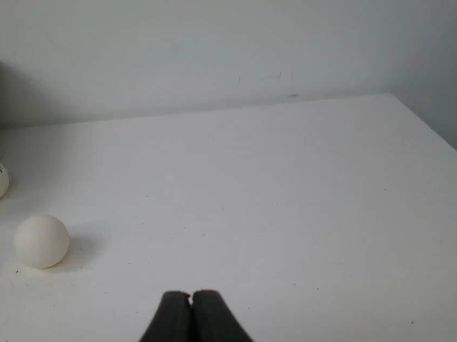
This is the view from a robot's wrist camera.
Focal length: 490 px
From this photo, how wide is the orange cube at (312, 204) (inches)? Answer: Not in the image.
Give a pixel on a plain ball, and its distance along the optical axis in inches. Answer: (42, 241), 13.5 in
